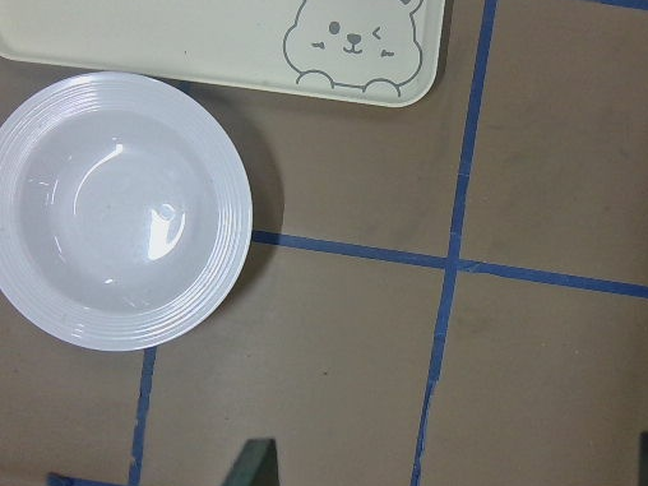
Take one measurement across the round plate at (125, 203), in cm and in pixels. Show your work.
True size ≈ 22.3 cm
Edge pixels: (125, 74), (125, 350)
Size in the image = 350 − 74 = 276 px
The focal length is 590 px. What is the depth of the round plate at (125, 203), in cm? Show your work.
Distance = focal length × true size / size in the image = 590 × 22.3 / 276 = 47.7 cm
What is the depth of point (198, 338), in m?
0.51
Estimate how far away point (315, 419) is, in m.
0.52
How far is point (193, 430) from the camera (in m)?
0.52
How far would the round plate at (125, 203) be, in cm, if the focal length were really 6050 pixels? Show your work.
Distance = focal length × true size / size in the image = 6050 × 22.3 / 276 = 488.8 cm
